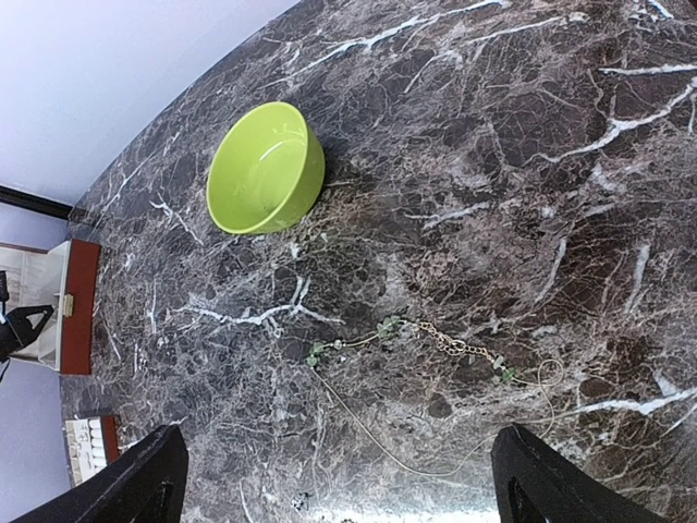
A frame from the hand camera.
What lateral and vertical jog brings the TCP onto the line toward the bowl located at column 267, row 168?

left 6.6 cm; up 2.3 cm

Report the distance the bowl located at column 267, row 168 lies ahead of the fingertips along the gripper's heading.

27.0 cm

